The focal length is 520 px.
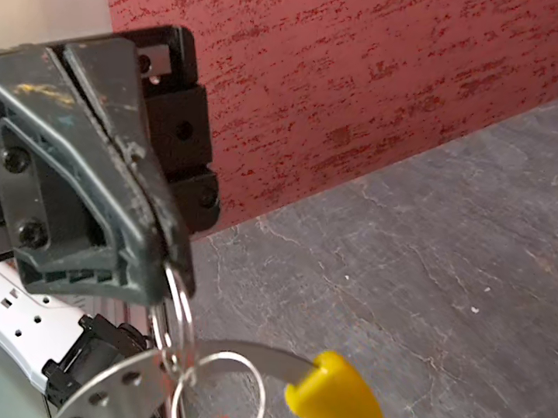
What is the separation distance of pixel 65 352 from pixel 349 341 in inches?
11.34

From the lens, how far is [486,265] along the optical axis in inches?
23.78

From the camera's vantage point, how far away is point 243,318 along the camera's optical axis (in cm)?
61.6

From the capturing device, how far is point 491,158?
729 mm

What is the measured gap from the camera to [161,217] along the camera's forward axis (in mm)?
97

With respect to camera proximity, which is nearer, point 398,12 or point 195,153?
point 195,153

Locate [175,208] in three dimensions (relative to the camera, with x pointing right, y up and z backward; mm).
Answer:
(-20, 0, -99)

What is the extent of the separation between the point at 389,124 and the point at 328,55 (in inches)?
5.91

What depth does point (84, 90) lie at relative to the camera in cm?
12.5

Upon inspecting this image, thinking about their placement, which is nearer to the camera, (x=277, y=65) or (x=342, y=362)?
(x=342, y=362)

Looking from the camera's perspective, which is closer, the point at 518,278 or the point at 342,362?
the point at 342,362

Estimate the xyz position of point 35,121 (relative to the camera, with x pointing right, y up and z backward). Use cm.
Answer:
(-5.7, 1.9, -11.4)

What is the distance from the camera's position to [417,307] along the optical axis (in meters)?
0.583

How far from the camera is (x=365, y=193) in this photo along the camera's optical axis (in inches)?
28.88

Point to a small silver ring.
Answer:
[178, 298]

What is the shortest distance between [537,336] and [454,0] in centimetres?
41.1

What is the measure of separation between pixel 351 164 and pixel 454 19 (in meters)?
0.228

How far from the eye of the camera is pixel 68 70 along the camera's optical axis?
13.1 cm
